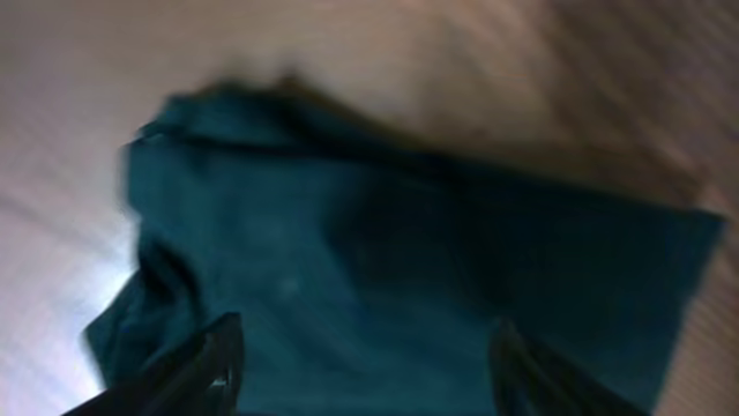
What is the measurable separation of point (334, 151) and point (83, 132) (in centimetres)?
12.4

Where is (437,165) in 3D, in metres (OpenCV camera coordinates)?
(0.033, -0.019, 0.177)

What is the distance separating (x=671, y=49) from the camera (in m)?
0.17

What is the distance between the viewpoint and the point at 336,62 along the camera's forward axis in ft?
0.57

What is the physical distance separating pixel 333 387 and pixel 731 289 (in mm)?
204

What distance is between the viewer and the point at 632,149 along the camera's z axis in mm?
177

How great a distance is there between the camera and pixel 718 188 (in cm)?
17.8

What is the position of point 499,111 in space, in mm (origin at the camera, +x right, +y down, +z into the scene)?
(62, -44, 175)

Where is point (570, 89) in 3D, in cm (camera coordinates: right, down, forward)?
(9.5, -5.4, 17.3)

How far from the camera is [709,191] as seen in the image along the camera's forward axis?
7.03 inches

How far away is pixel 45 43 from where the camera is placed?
6.87 inches

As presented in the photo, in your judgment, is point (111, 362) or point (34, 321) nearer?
point (111, 362)

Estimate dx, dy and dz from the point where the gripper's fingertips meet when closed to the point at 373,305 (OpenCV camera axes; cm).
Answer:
(0.4, 1.0, 7.7)

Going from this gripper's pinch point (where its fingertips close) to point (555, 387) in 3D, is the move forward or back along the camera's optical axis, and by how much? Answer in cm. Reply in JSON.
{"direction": "back", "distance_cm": 3.1}

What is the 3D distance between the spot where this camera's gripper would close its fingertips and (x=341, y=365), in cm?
9.6

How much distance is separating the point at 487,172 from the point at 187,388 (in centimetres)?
15.1

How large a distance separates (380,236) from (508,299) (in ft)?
0.22

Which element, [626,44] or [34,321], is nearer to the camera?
[626,44]

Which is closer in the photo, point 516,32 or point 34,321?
point 516,32

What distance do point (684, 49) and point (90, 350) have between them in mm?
305

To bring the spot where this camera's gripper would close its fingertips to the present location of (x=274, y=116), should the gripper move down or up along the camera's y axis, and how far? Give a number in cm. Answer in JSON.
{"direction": "up", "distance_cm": 7.5}

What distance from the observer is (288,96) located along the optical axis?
0.577 ft

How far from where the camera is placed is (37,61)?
0.577 ft

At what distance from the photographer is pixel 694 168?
177 millimetres

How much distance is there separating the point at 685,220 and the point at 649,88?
63 mm
